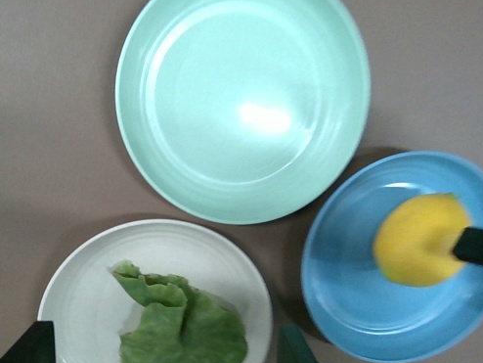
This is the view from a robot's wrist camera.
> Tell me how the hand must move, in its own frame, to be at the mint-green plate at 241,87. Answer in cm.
right by 5.1 cm, then up by 13.9 cm, then forward by 15.4 cm
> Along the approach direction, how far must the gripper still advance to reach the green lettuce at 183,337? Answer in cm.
16.2 cm
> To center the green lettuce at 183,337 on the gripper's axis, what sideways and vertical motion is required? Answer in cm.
right by 0.3 cm, then down by 7.3 cm
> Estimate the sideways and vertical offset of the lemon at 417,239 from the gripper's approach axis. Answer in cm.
right by 17.3 cm, then up by 2.4 cm
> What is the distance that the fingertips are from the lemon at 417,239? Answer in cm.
20.6 cm
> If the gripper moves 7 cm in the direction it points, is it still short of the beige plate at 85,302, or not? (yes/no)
yes
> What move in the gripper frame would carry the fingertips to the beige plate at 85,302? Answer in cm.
left by 8.1 cm, then down by 4.1 cm, then forward by 15.9 cm
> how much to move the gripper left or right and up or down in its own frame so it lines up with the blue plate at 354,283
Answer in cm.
right by 15.8 cm, then down by 3.0 cm
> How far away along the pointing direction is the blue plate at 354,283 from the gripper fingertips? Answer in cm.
17.6 cm
